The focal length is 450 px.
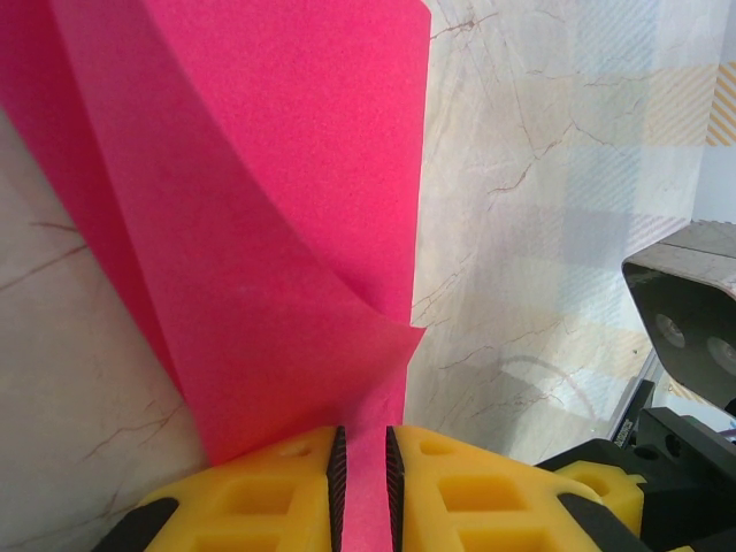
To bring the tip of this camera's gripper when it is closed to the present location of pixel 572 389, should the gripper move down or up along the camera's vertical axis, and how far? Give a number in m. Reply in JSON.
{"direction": "down", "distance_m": 0.025}

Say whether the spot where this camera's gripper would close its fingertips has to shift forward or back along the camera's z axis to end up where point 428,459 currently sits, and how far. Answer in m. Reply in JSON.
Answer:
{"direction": "back", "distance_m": 0.020}

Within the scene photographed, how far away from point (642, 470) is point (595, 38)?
155 mm

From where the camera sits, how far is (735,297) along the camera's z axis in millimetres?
88

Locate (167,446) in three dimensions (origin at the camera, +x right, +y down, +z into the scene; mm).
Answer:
(-30, 26, 69)

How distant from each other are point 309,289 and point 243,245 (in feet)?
0.05

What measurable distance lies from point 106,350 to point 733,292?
111 millimetres

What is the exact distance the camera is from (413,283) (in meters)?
0.11

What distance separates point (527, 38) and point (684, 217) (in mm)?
421

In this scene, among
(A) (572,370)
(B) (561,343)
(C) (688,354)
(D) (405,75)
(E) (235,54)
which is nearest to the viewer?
(E) (235,54)

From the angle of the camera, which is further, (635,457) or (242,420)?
(635,457)

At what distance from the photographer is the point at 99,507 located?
0.205 feet

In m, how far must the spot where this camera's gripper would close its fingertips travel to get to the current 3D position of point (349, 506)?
0.02

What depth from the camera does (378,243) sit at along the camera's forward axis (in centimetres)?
9.3

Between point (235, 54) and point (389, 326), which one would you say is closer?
point (235, 54)

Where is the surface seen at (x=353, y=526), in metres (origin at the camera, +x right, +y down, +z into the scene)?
(-0.002, 0.058, 0.105)

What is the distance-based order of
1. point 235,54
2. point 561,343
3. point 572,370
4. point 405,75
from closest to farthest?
point 235,54 < point 405,75 < point 561,343 < point 572,370

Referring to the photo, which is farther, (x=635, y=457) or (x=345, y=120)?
(x=635, y=457)

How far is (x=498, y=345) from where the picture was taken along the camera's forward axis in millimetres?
157

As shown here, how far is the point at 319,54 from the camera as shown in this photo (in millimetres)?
72

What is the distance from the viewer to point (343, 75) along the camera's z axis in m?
0.08

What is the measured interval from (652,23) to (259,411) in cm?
27.3

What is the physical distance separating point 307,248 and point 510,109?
0.09 metres

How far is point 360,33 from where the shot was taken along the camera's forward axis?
0.08 m

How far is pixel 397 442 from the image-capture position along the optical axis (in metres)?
0.08

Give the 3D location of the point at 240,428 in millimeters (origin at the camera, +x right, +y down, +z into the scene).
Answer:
(-20, 25, 76)

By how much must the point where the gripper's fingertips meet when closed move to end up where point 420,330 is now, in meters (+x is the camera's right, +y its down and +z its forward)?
(0.014, -0.022, 0.019)
